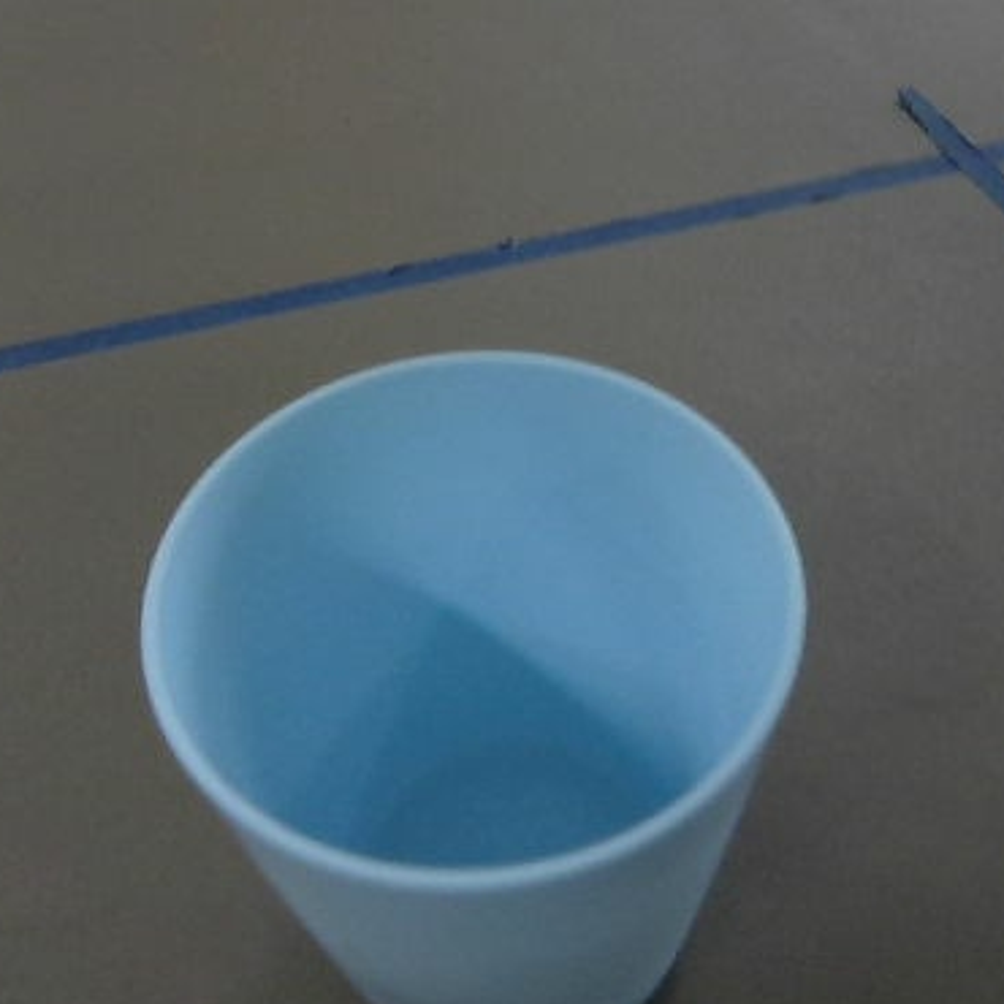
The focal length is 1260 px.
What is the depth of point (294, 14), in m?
0.445
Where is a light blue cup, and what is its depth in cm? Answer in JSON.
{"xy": [478, 609], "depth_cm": 20.4}
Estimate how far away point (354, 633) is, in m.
0.198
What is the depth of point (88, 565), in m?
0.262
